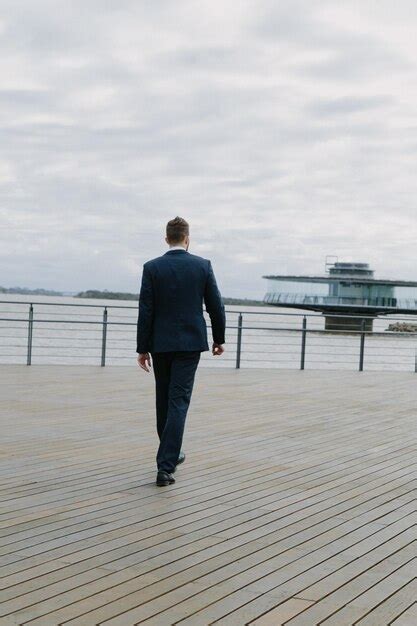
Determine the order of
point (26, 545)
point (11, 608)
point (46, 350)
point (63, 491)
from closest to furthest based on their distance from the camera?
point (11, 608) → point (26, 545) → point (63, 491) → point (46, 350)

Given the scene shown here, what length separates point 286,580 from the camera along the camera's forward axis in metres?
3.54

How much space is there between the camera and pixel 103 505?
472 centimetres

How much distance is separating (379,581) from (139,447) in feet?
10.8

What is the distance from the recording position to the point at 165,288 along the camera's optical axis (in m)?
5.39

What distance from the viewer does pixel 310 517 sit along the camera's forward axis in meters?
4.64

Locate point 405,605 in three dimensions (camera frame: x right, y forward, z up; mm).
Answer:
(702, 3271, -1042)

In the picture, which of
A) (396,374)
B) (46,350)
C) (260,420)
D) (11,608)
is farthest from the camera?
(46,350)

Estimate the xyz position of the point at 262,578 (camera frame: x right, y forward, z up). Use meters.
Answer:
(0.21, 3.55, -1.03)

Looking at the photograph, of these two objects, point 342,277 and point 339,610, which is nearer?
point 339,610

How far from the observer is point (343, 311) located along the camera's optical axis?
72250mm

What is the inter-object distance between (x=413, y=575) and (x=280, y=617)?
0.80 metres

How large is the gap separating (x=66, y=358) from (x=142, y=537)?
25.7 m

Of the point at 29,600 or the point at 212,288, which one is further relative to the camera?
the point at 212,288

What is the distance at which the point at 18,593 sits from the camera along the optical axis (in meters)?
3.25

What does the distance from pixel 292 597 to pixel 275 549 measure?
66 cm

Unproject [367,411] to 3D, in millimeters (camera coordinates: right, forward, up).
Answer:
(1633, 9430, -1012)

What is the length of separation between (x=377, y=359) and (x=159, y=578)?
116 ft

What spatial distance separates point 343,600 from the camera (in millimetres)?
3311

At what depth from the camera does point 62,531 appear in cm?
415

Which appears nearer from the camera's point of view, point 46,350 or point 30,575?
point 30,575

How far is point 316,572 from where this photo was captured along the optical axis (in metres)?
3.67

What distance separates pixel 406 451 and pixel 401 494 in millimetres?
1653
